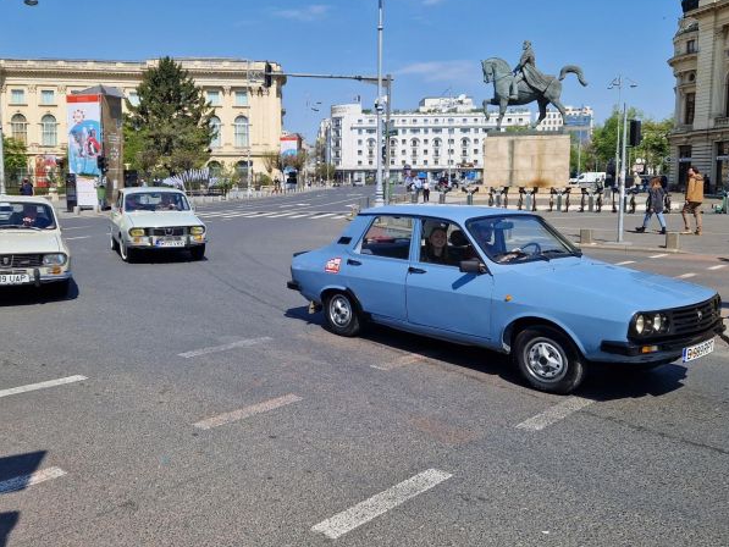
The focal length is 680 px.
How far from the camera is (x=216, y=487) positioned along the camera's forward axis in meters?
4.06

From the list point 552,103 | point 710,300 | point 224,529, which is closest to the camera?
point 224,529

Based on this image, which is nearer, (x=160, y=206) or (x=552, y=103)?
(x=160, y=206)

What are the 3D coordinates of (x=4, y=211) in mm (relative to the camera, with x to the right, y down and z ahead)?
(-5733, -979, 10384)

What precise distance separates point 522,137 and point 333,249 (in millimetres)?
29186

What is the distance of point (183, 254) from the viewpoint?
16.1 meters

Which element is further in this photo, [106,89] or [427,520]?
[106,89]

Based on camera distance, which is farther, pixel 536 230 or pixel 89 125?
pixel 89 125

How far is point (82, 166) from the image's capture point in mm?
37343

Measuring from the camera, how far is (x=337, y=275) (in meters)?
7.75

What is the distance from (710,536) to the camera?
12.1 ft

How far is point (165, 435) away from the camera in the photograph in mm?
4863

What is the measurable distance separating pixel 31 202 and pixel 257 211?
2919 centimetres

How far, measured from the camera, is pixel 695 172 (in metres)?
21.8

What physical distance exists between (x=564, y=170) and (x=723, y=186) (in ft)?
108

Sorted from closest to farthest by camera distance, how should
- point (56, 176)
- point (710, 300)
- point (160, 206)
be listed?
point (710, 300) → point (160, 206) → point (56, 176)

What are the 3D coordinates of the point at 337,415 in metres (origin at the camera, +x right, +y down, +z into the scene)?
(-0.22, 1.10, 5.33)

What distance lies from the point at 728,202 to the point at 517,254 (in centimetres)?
3363

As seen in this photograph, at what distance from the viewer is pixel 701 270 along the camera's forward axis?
47.9 feet

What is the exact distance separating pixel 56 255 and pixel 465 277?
248 inches

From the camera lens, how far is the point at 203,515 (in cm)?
372

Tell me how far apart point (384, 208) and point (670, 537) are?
4830 mm

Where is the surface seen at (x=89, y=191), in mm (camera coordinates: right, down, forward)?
(-15816, -4742, 37781)
